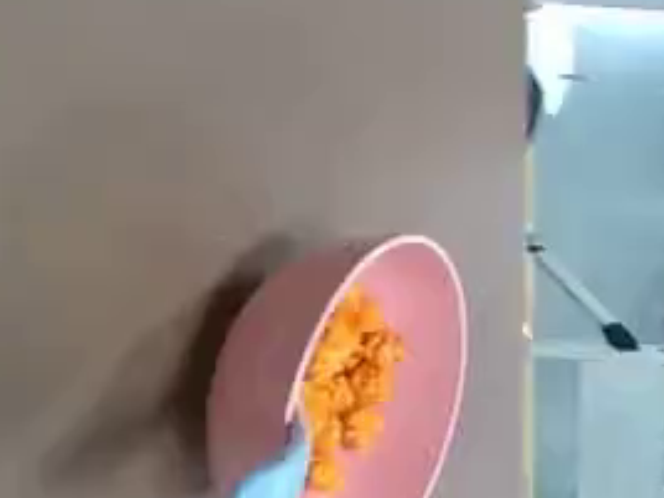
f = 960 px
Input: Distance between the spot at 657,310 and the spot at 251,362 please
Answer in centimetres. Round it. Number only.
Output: 512
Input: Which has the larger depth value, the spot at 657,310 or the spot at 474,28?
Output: spot at 657,310
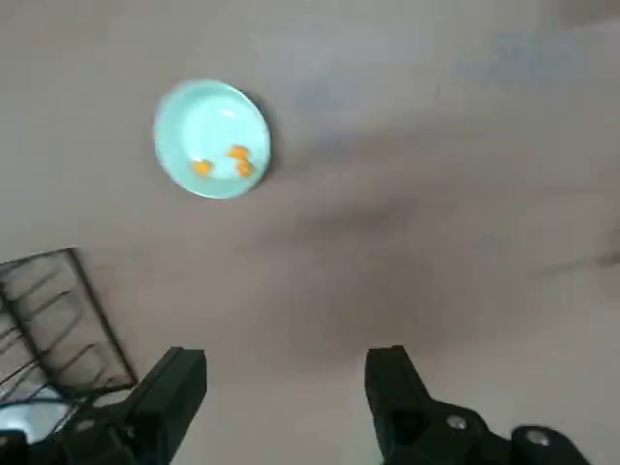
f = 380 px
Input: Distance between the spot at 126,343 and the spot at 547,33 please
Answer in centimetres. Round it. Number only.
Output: 65
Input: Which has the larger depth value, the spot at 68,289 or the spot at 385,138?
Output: spot at 68,289
